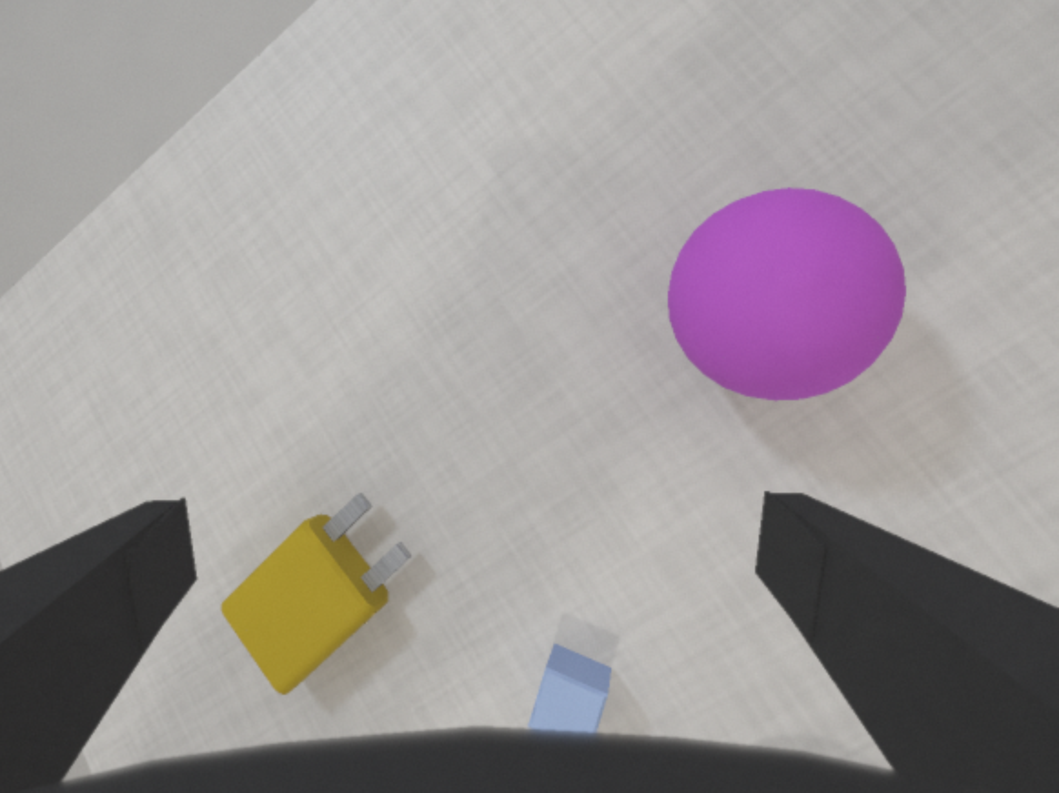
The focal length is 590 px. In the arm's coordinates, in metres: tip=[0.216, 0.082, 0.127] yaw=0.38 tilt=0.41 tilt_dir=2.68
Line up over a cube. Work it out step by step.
Cube: at (570, 693)
Where the gripper would land: (566, 457)
Offset right in the image ≈ 0.002 m
Offset up in the image ≈ -0.067 m
Image right, in the arm's axes = (cos(yaw), sin(yaw)) = (cos(0.38), sin(0.38)) = (0.929, 0.371)
Image up, in the arm's axes = (-sin(yaw), cos(yaw)) = (-0.371, 0.929)
Move = offset right × image right + offset up × image up = 0.002 × (0.929, 0.371) + (-0.067) × (-0.371, 0.929) = (0.027, -0.062) m
Goal = tip + move = (0.216, 0.082) + (0.027, -0.062) = (0.243, 0.020) m
Distance to move = √(0.027² + (-0.062)²) = 0.068 m
Lined up before the move (within 0.02 m)? 0.068 ≥ 0.02, so no
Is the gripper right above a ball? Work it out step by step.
Ball: at (786, 293)
Where the gripper would land: (566, 457)
Offset right in the image ≈ 0.056 m
Offset up in the image ≈ 0.044 m
Image right, in the arm's axes = (cos(yaw), sin(yaw)) = (cos(0.38), sin(0.38)) = (0.929, 0.371)
Image up, in the arm's axes = (-sin(yaw), cos(yaw)) = (-0.371, 0.929)
Move = offset right × image right + offset up × image up = 0.056 × (0.929, 0.371) + 0.044 × (-0.371, 0.929) = (0.036, 0.062) m
Goal = tip + move = (0.216, 0.082) + (0.036, 0.062) = (0.252, 0.144) m
Distance to move = √(0.036² + 0.062²) = 0.072 m
Lined up (within 0.02 m)? 0.072 ≥ 0.02, so no
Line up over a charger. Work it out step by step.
Charger: at (310, 597)
Where the gripper would land: (566, 457)
Offset right in the image ≈ -0.085 m
Offset up in the image ≈ -0.047 m
Image right, in the arm's axes = (cos(yaw), sin(yaw)) = (cos(0.38), sin(0.38)) = (0.929, 0.371)
Image up, in the arm's axes = (-sin(yaw), cos(yaw)) = (-0.371, 0.929)
Move = offset right × image right + offset up × image up = -0.085 × (0.929, 0.371) + (-0.047) × (-0.371, 0.929) = (-0.062, -0.075) m
Goal = tip + move = (0.216, 0.082) + (-0.062, -0.075) = (0.154, 0.007) m
Distance to move = √((-0.062)² + (-0.075)²) = 0.097 m
Lined up before the move (within 0.02 m)? 0.097 ≥ 0.02, so no
